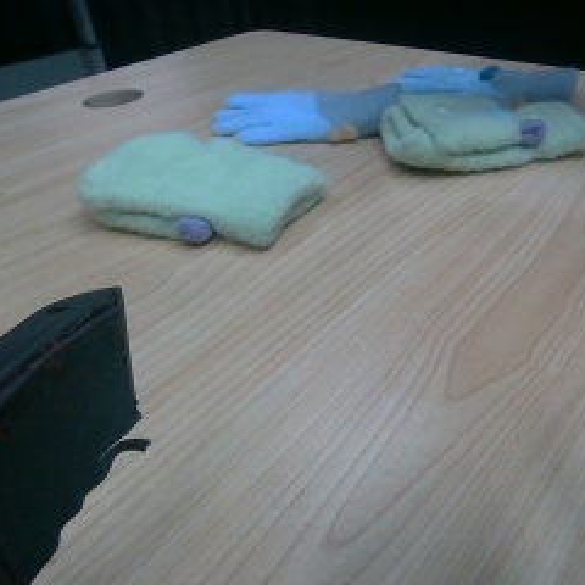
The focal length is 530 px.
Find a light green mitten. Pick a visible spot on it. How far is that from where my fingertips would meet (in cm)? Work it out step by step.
Where the fingertips would meet: pixel (381, 328), depth ≈ 11.4 cm
Light green mitten: pixel (184, 188), depth ≈ 25.2 cm
Forward = object depth - fingertip depth = 25.2 - 11.4 = 13.8 cm
Right of the fingertips ≈ -8.2 cm
Down from the fingertips ≈ -5.7 cm
Total distance = √(forward² + right² + down²) = √(13.8² + (-8.2)² + (-5.7)²) = 17.0 cm
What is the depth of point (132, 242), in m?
0.253
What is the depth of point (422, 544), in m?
0.129
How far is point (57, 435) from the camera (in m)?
0.069
